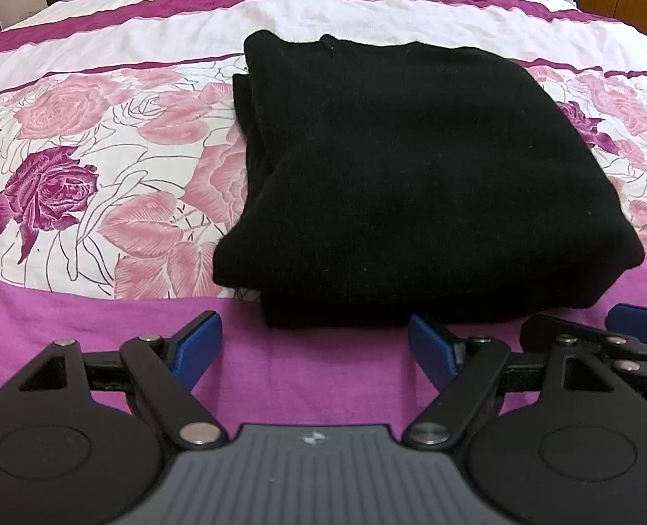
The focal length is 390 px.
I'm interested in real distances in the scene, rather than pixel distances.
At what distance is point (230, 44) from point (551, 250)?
0.379 metres

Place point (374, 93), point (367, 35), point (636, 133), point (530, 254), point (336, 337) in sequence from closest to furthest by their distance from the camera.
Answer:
1. point (530, 254)
2. point (336, 337)
3. point (374, 93)
4. point (636, 133)
5. point (367, 35)

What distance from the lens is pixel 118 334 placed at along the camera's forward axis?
161 millimetres

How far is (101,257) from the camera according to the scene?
0.609ft

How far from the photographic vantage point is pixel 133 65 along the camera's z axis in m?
0.335

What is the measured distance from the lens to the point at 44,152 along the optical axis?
0.230m

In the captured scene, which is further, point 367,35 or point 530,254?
point 367,35

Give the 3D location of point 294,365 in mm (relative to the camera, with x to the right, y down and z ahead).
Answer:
(-12, 44, 160)

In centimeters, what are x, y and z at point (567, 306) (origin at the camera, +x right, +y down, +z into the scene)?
(12.8, 2.6, 17.4)

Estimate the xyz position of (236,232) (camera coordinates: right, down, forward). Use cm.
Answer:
(-3.5, -1.2, 15.1)

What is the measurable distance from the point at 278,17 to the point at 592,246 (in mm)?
439

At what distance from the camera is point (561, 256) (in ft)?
0.469

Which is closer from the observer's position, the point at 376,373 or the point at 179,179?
the point at 376,373

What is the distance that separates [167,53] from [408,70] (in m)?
0.281

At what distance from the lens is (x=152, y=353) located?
3.53 inches

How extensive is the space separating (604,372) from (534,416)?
1.15 inches

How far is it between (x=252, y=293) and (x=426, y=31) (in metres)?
0.395

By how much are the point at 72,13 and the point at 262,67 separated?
2.675ft

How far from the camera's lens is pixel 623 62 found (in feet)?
1.387

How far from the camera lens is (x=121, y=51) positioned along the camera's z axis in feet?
1.204

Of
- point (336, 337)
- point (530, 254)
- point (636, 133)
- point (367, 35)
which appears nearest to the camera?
point (530, 254)

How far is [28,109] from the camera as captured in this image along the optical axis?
0.886ft
